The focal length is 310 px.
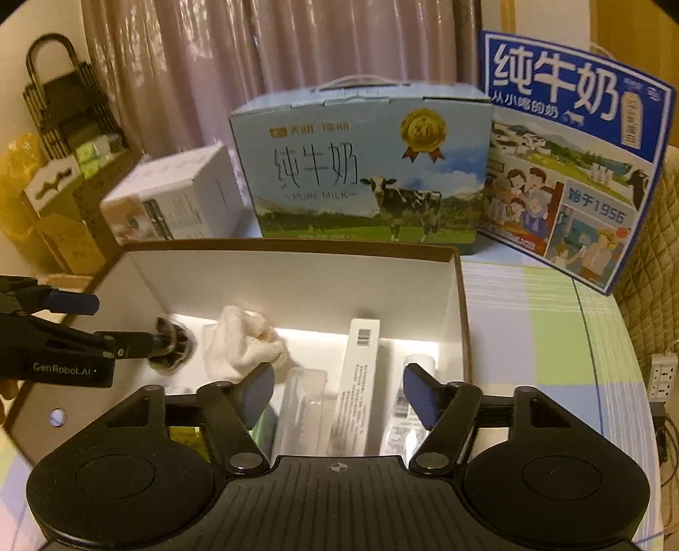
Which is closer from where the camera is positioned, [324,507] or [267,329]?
[324,507]

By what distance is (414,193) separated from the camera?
333mm

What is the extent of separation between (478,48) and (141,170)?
1108mm

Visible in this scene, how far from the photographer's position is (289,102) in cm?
28.7

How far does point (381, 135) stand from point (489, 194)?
6.85 inches

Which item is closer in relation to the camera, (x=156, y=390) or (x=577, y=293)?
(x=156, y=390)

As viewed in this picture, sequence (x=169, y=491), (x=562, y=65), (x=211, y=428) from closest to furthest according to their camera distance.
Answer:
(x=169, y=491) → (x=211, y=428) → (x=562, y=65)

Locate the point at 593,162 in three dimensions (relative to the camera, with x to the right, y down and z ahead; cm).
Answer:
(27.1, -14.0, 23.7)

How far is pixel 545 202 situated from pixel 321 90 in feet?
0.972

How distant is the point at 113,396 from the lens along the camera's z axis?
27.8 centimetres

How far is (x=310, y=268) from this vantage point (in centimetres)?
26.3

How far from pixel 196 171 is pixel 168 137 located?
1327 millimetres

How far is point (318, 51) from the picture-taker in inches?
37.50

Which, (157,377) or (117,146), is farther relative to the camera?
(117,146)

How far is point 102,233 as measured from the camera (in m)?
0.885

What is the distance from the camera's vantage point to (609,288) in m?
0.296

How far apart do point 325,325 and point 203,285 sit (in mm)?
133

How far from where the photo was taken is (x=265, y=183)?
13.62 inches

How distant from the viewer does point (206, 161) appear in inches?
15.07

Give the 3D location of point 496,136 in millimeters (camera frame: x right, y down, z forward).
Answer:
(186, -187, 311)

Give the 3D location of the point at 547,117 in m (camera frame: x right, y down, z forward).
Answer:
(0.224, -0.190, 0.249)

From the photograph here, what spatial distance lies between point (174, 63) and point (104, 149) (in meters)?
0.510

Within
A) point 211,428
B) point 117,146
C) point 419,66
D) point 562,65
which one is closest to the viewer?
point 211,428
